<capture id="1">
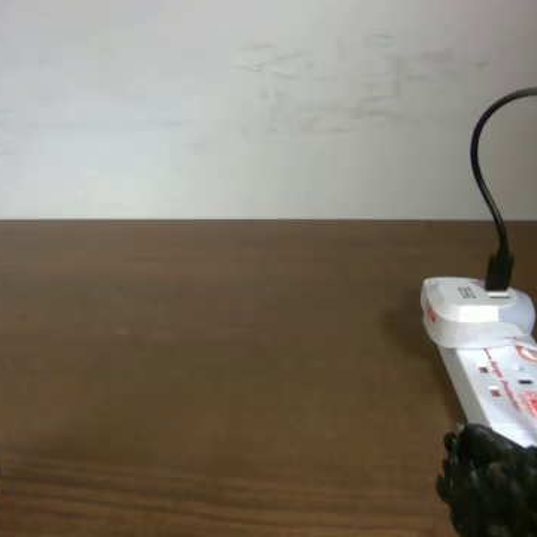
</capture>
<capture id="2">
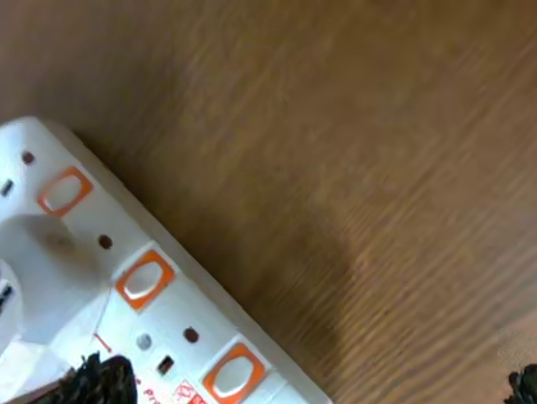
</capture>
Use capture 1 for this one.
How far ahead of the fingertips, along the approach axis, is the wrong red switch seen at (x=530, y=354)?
Roughly 21.0 cm

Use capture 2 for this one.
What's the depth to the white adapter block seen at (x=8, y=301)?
Roughly 14.1 cm

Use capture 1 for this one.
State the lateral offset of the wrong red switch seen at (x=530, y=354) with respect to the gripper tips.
Right by 21.2 cm

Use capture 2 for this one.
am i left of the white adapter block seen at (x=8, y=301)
No

